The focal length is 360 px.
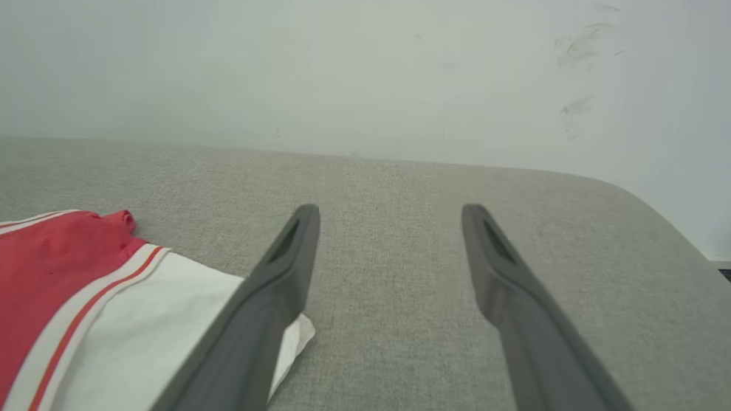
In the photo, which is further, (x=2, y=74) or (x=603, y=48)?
(x=2, y=74)

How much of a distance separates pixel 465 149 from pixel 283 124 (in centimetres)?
30.6

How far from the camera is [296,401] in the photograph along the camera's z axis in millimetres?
181

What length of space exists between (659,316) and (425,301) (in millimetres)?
164

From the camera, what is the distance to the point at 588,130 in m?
0.57

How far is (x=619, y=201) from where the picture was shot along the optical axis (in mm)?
362

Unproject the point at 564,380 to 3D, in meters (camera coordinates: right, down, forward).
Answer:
(0.034, 0.030, 0.060)

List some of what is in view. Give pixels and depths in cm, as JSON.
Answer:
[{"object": "garment", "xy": [7, 302], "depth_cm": 18.0}, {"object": "pale wall", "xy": [361, 44], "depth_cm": 52.1}]

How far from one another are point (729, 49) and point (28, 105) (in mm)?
1122

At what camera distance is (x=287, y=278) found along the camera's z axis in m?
0.09

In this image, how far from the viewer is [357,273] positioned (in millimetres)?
250

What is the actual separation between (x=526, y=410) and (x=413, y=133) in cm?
55.2

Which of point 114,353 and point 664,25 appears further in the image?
point 664,25

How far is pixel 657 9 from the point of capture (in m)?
0.46

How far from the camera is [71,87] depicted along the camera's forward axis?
58.9cm

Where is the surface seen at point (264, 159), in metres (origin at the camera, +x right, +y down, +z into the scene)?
(-0.108, -0.050, 0.397)

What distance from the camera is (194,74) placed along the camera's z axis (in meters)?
0.56

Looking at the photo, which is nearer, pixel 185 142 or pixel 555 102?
pixel 555 102
